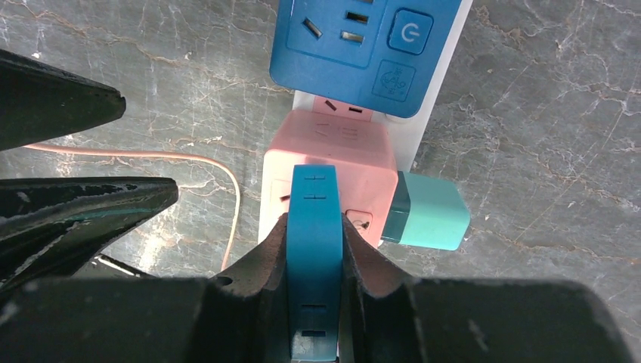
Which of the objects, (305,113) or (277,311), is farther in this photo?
(305,113)

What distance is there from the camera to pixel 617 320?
11.32 inches

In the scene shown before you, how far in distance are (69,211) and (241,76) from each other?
0.153m

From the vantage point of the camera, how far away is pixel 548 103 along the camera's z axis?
20.3 centimetres

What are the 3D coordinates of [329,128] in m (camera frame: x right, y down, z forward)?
(0.005, -0.027, 0.164)

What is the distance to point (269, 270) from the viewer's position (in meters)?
0.083

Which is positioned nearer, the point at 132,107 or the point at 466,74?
the point at 466,74

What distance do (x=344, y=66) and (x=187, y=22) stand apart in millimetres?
134

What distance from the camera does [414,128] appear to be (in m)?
0.199

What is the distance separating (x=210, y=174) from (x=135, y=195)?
154 mm

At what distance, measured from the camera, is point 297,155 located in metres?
0.140

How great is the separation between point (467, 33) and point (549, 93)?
66 mm

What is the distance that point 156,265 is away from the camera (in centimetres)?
30.8

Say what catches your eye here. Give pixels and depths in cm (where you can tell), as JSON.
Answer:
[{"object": "blue cube-shaped socket adapter", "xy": [363, 45], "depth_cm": 11.4}, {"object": "thin pink cable", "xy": [151, 154]}, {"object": "teal rectangular plastic plug", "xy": [314, 249], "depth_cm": 9.4}, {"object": "grey marbled bench", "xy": [529, 113], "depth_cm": 20.7}, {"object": "pink cube-shaped socket adapter", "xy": [332, 155], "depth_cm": 14.2}, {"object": "small mint-green plug", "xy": [427, 212], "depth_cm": 16.2}]

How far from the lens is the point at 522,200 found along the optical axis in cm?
23.8

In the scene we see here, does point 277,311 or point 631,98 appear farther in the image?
point 631,98

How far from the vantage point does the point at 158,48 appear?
20.9 centimetres

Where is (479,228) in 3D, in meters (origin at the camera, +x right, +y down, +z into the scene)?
(0.125, 0.035, 0.253)
